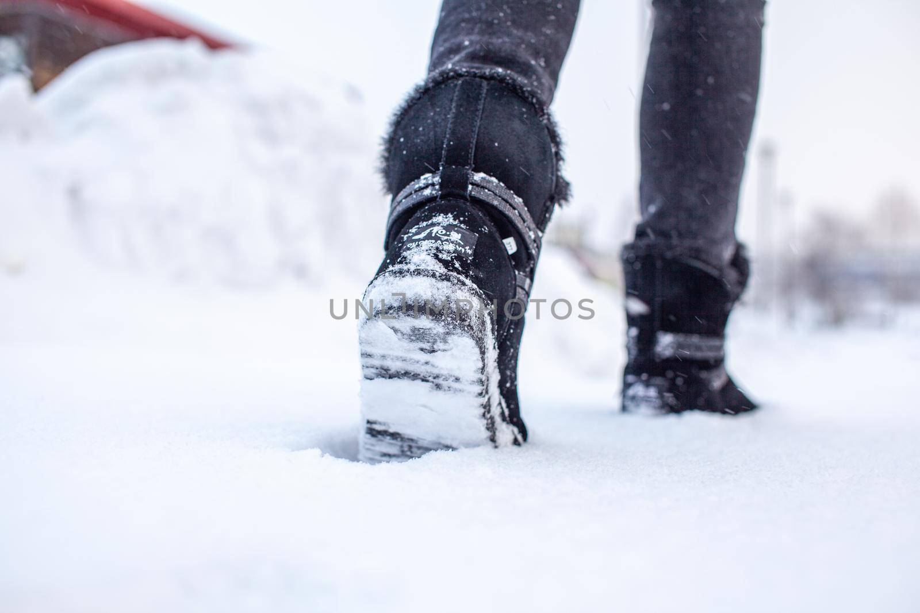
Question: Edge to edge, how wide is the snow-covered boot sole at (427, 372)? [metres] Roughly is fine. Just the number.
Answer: 0.08

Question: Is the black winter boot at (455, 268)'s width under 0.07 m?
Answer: nope

